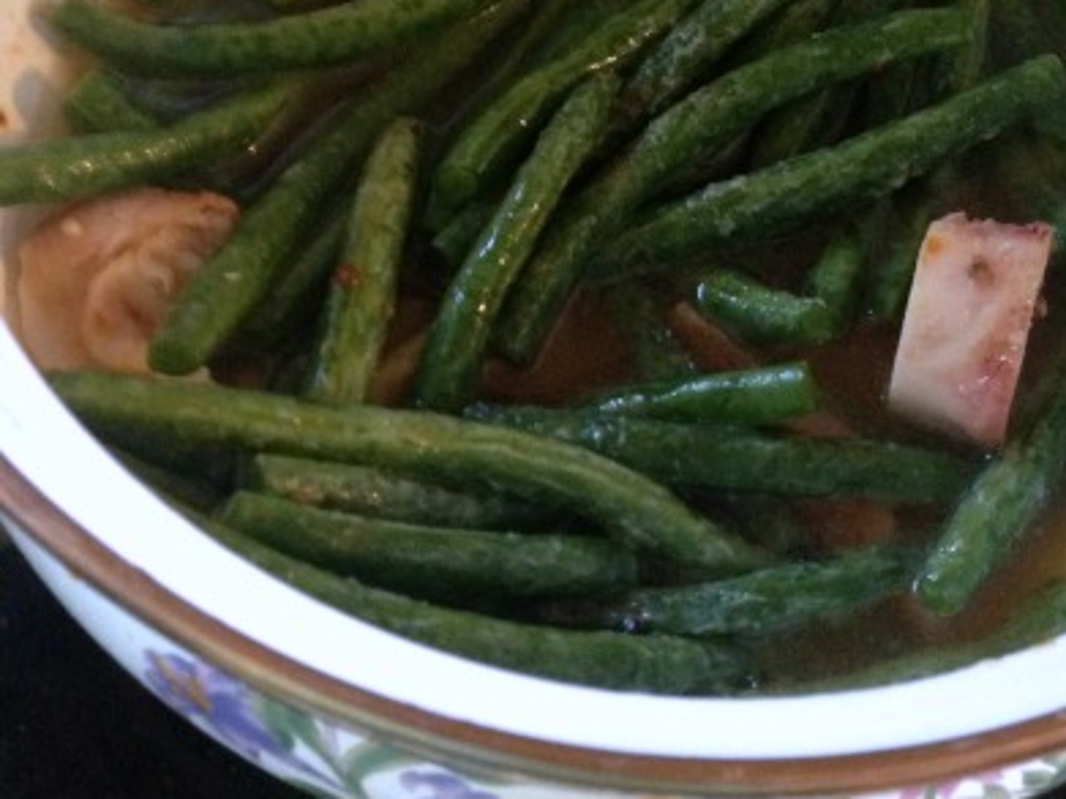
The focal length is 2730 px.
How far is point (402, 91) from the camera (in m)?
0.441
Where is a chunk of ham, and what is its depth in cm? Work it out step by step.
Position in the image: (969, 325)
Edge pixels: (941, 429), (996, 222)
Apparent size = √((996 - 941)² + (429 - 222)²) = 214 px
Actual size ≈ 3.3 cm
Distance = focal length × actual size / apparent size = 2730 × 3.3 / 214 = 42.1 cm
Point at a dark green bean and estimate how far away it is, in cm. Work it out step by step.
Position in the image: (402, 454)
Edge pixels: (53, 377), (756, 552)
Apparent size = √((756 - 53)² + (552 - 377)²) = 724 px
Actual size ≈ 10.1 cm
Distance = focal length × actual size / apparent size = 2730 × 10.1 / 724 = 38.1 cm
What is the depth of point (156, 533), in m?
0.333
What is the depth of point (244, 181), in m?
0.438
